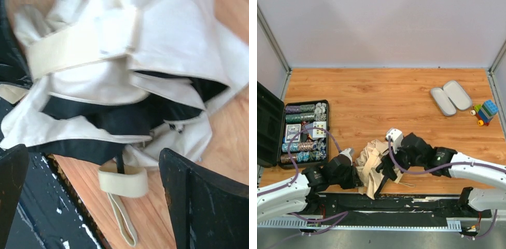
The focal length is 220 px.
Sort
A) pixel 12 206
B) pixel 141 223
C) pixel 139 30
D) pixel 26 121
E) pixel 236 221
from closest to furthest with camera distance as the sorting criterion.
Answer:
pixel 236 221
pixel 12 206
pixel 139 30
pixel 26 121
pixel 141 223

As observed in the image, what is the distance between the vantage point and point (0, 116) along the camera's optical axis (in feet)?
0.89

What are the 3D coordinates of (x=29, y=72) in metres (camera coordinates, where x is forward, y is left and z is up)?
(0.233, 0.104, 0.057)

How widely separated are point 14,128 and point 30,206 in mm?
124

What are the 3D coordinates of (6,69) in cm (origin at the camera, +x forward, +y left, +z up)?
(21.9, 12.3, 5.7)

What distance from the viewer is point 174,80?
0.521 feet

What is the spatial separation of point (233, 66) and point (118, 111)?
0.13 metres

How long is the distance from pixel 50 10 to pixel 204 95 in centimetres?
20.1

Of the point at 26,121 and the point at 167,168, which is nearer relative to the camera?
the point at 167,168

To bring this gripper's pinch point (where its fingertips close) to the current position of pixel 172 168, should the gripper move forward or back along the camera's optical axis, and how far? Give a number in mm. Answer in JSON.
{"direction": "back", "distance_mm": 25}

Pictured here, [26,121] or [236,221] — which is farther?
[26,121]

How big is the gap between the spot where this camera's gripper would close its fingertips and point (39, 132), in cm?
7.5

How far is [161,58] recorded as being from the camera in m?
0.14

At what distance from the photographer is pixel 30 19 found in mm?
184

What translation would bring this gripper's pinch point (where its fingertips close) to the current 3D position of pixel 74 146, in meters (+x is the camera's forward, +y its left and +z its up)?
(0.057, 0.025, -0.003)

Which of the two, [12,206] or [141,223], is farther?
[141,223]

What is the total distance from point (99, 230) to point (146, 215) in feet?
0.20

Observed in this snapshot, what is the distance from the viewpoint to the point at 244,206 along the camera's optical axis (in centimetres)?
6.2

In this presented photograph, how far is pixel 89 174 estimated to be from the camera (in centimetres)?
25.7

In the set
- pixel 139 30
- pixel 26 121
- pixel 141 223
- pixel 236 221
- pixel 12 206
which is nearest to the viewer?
pixel 236 221

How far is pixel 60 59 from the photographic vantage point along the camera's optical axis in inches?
6.48

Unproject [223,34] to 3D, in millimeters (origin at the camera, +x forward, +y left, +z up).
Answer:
(223, -94, 87)

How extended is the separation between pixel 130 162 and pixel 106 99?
83mm

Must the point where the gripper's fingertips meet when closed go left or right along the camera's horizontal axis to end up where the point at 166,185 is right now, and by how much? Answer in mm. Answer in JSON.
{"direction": "right", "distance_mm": 46}

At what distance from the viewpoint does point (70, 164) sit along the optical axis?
10.23 inches

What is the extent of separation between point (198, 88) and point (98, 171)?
130 millimetres

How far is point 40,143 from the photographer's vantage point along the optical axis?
0.647 feet
